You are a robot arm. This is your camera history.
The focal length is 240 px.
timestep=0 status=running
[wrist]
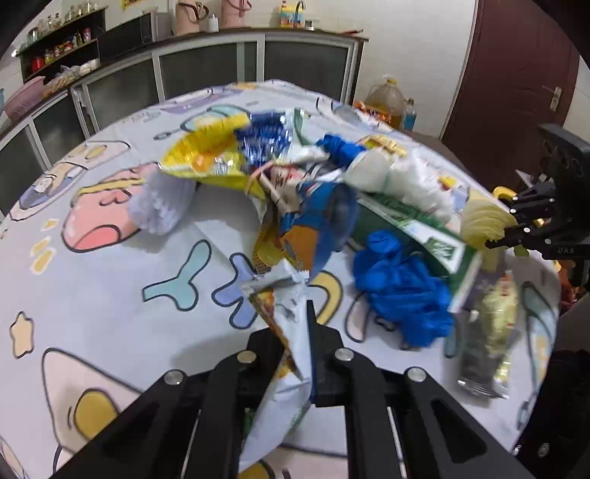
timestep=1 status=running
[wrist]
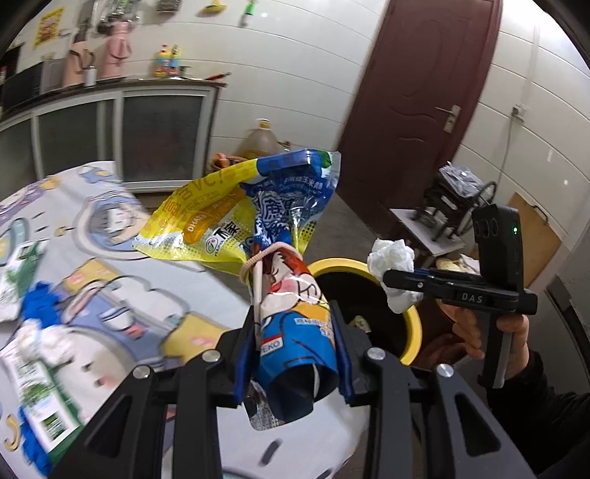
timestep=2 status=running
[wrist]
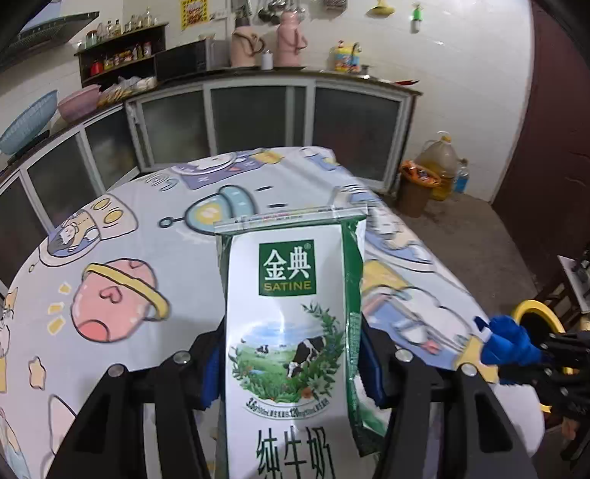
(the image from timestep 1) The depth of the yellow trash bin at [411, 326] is 40.3cm.
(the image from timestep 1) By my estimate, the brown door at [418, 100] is 119.1cm from the camera.
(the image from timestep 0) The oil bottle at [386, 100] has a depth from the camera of 145.1cm.
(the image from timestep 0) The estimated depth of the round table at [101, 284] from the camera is 14.4cm.
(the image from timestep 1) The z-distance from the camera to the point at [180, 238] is 12.5cm.
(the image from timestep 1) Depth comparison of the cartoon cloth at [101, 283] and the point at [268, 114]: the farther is the point at [268, 114].
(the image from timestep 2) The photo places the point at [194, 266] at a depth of 29.4cm.
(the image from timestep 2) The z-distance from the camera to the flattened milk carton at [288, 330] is 8.4cm.
